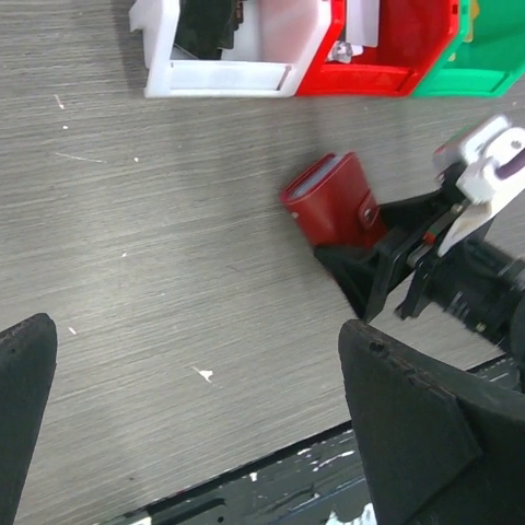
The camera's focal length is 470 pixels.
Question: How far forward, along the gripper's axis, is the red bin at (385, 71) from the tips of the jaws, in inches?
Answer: Around 11.2 inches to go.

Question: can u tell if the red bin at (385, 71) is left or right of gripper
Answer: Right, judging by the image.

